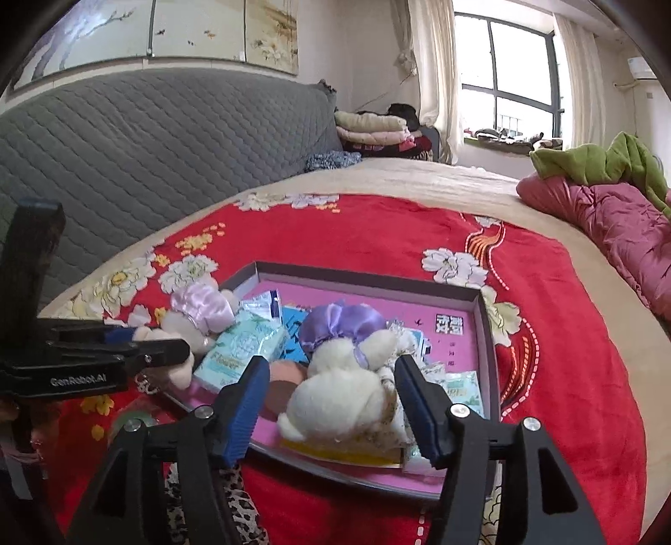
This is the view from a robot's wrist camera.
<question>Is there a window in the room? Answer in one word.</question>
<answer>Yes</answer>
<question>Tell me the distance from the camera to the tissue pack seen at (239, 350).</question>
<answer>It's about 7.6 in away.</answer>
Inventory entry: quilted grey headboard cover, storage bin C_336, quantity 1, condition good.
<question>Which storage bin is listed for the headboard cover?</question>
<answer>Bin C_336</answer>
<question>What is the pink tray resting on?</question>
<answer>The pink tray is resting on a red floral cloth on the bed.</answer>
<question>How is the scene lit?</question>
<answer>Bright daylight comes in through the window, which looks overexposed.</answer>
